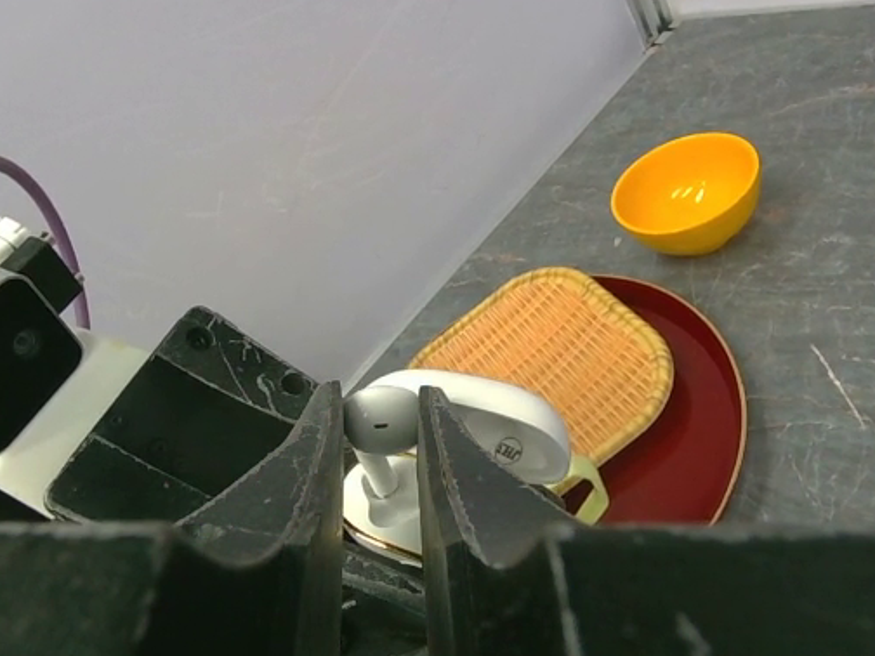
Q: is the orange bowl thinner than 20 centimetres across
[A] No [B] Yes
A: [B] Yes
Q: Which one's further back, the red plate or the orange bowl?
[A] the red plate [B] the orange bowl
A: [B] the orange bowl
